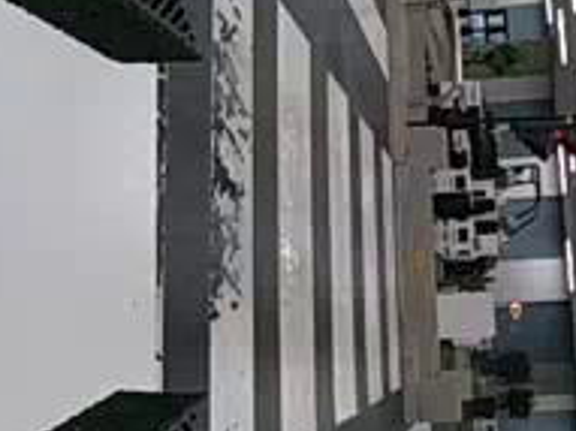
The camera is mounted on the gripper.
From where the camera stands, is point (242, 354) or point (369, 10) closer? -> point (242, 354)
From this vantage point, how far off is point (408, 369), in meters? Digits only. -> 6.43
Let me know the depth of point (224, 299). I need it in meters. Digits only. -> 2.58
How much distance separates the camera from point (300, 161), in meters? Digits only. -> 3.58
Tell me by how much point (523, 167) is farther from the camera than point (28, 251). I need it in meters. Digits only. -> 11.14
Q: distance between point (28, 251) and point (242, 354), in meters? Digits only. -> 2.30
Next, the distance between point (224, 299) and point (408, 369). I need it in meters. Digits only. -> 4.27
